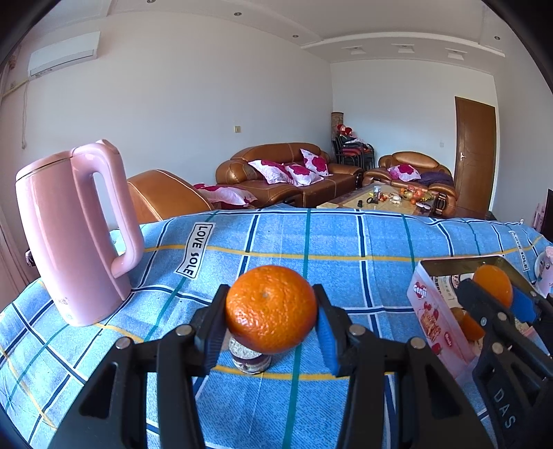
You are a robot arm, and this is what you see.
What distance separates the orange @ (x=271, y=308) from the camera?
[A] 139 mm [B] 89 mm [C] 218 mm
B
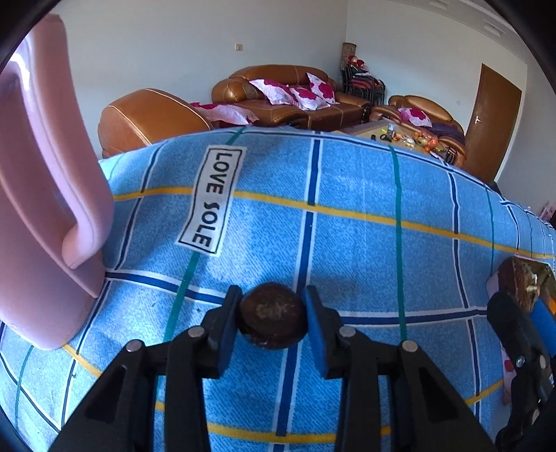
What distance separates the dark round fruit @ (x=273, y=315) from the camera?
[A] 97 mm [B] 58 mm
A
